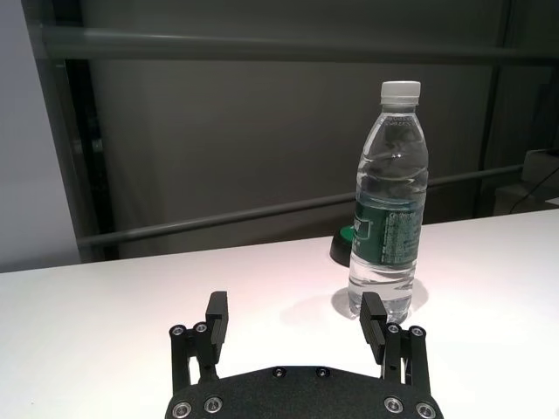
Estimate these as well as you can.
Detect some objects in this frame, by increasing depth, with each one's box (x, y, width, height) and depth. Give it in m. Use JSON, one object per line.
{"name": "clear plastic water bottle", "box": [349, 81, 79, 241], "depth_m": 0.276}
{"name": "black and green object", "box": [329, 225, 25, 42], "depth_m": 0.444}

